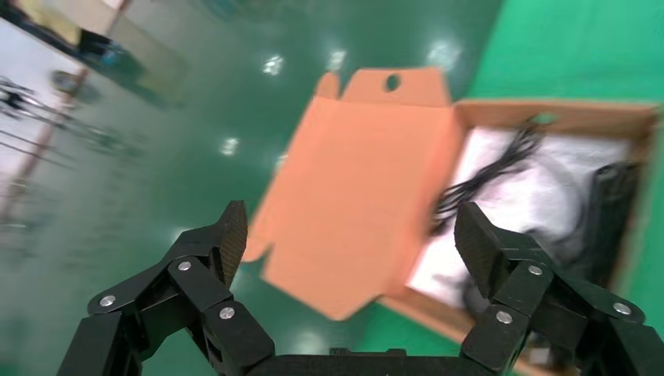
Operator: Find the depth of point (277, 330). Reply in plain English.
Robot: Looking through the camera, point (277, 330) is about 41.5 cm away.
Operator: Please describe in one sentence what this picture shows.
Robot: A two-fingered gripper is positioned above an open cardboard box containing dark cables and other dark items, with green surfaces around it.
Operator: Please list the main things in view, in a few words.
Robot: Gripper, open box, cables, green surfaces
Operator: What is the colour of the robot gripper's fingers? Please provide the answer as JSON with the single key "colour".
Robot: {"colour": "black"}
